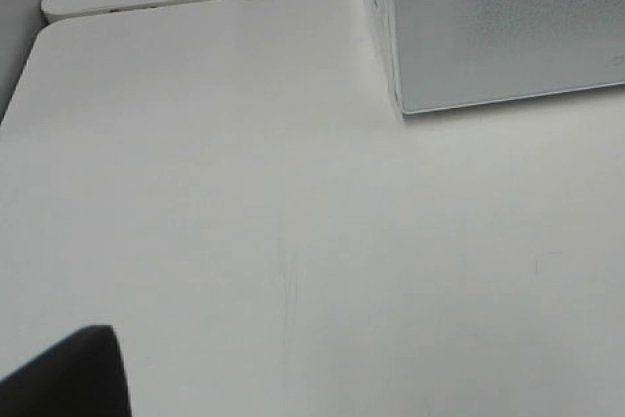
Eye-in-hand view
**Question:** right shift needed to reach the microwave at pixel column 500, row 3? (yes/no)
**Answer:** yes

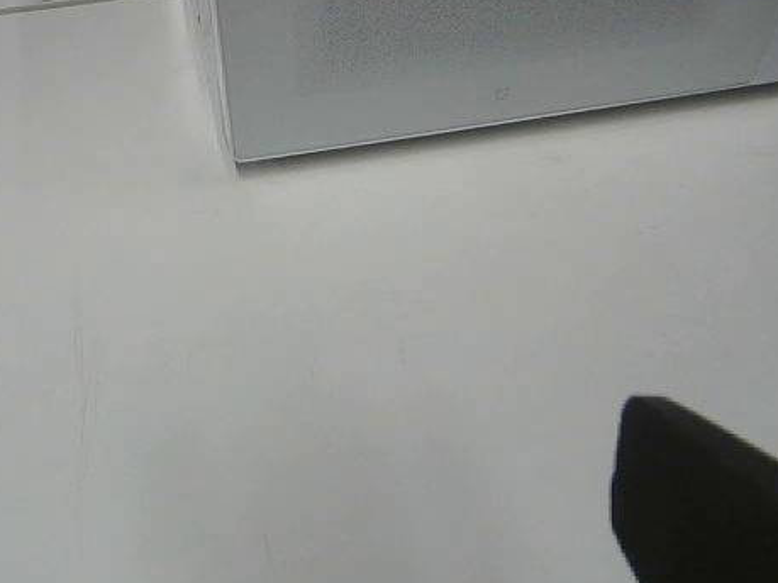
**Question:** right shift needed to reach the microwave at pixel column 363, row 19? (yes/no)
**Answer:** yes

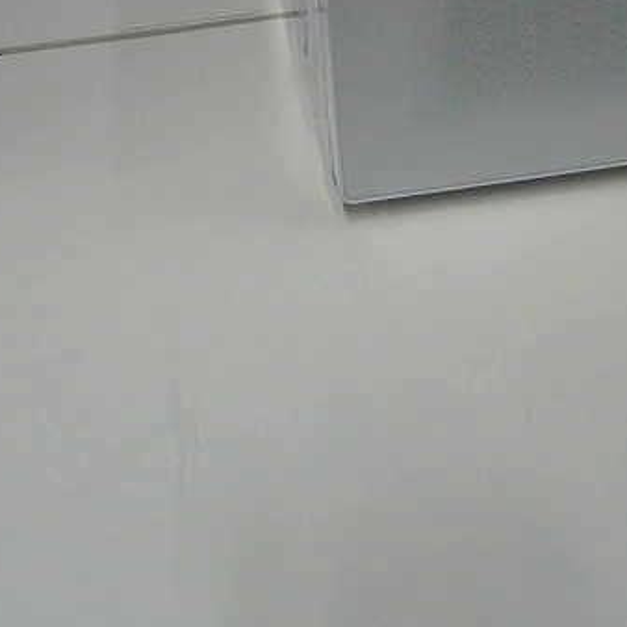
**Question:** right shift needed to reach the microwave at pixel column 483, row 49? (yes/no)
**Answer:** yes

